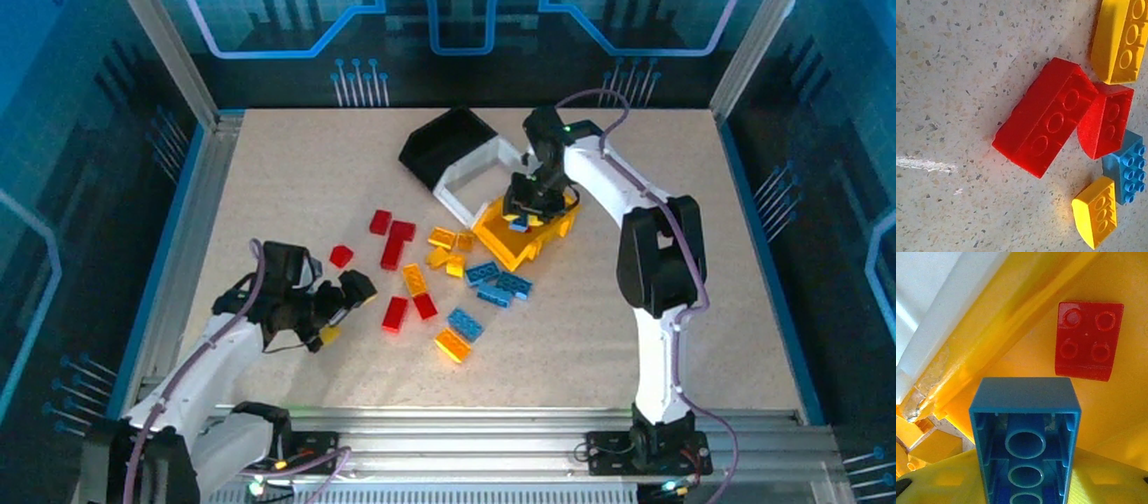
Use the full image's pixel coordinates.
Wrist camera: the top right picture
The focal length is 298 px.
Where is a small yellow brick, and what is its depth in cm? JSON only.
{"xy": [1095, 212], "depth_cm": 23.7}
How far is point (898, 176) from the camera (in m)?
0.146
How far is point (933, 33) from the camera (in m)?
0.133
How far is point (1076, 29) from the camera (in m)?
0.186
